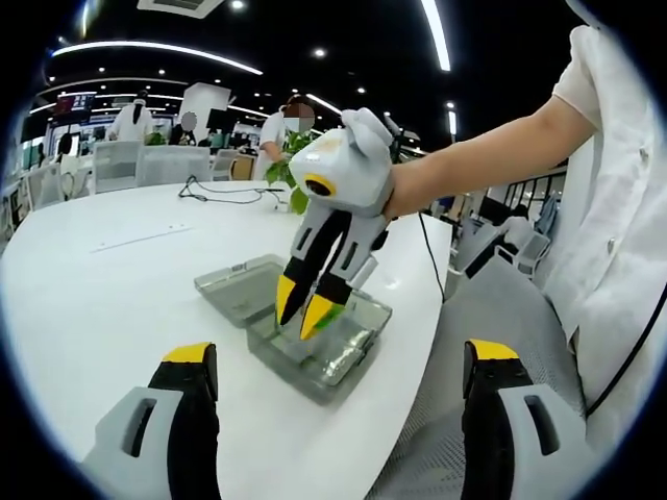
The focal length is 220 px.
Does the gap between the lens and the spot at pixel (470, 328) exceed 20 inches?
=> no
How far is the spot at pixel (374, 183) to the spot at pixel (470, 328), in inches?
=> Around 10.7 inches, point to point.
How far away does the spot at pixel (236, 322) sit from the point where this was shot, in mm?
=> I'd say 211 millimetres.
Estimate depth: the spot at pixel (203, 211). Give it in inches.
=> Somewhere near 22.8 inches.
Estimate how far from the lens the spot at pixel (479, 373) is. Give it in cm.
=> The depth is 6.5 centimetres.
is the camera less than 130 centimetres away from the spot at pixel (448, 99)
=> no
